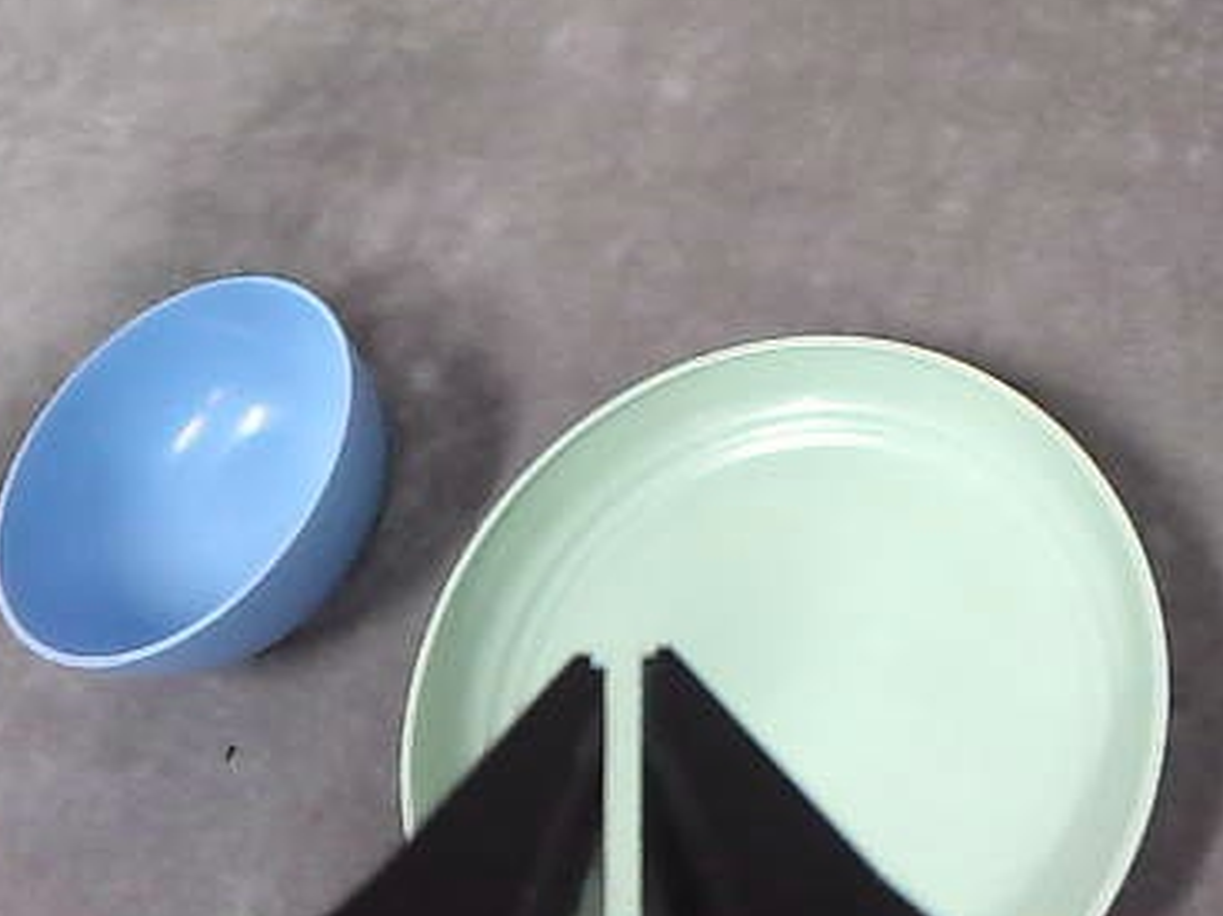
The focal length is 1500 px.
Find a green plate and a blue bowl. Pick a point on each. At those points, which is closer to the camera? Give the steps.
Green plate: pixel (868, 537), depth ≈ 40.6 cm
Blue bowl: pixel (194, 487), depth ≈ 52.3 cm
Depths: 40.6 < 52.3
Closer: green plate
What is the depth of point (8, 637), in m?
0.538
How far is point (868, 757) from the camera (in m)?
0.372
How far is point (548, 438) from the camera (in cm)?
47.8
